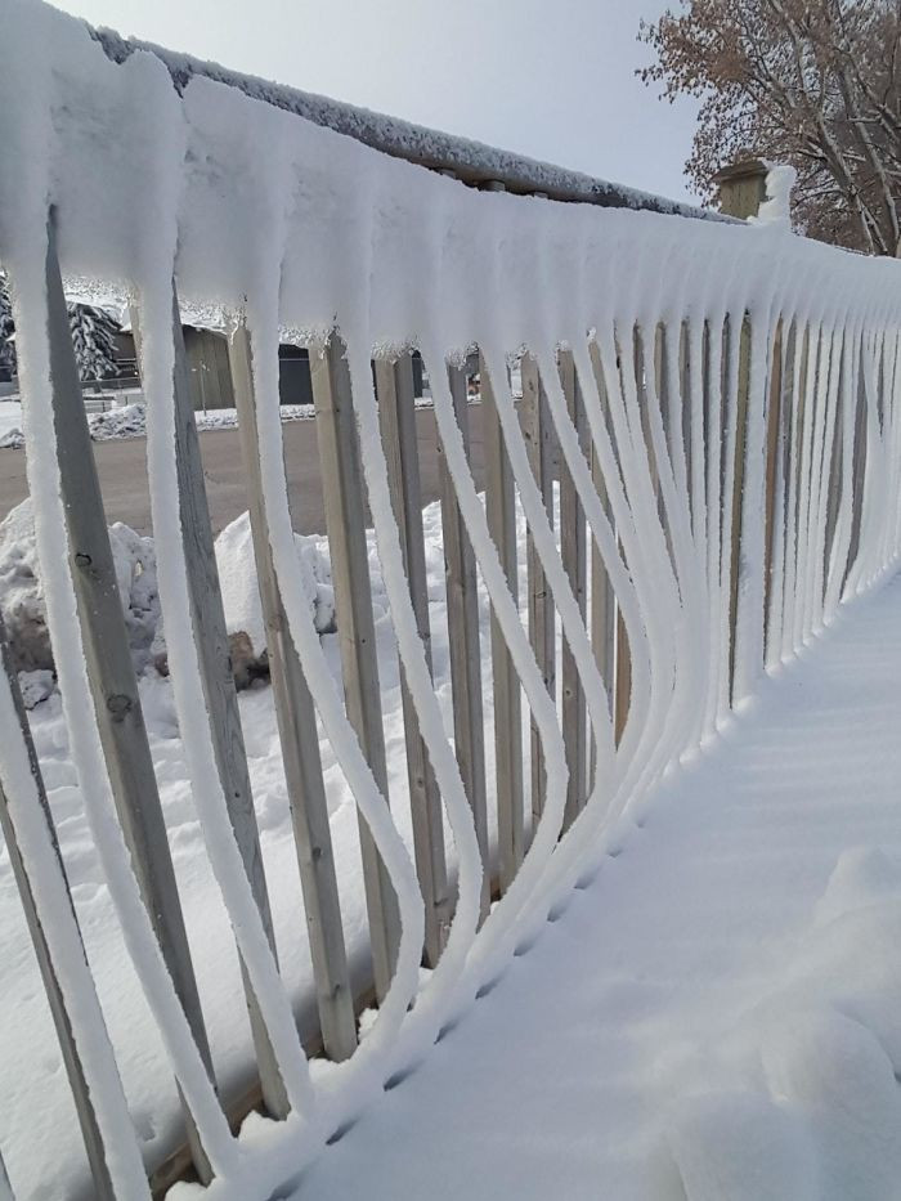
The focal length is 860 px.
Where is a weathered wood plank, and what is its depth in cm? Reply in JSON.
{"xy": [117, 672], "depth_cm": 67.1}
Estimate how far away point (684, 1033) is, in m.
0.809
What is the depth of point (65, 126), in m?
0.579
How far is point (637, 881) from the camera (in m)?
0.971
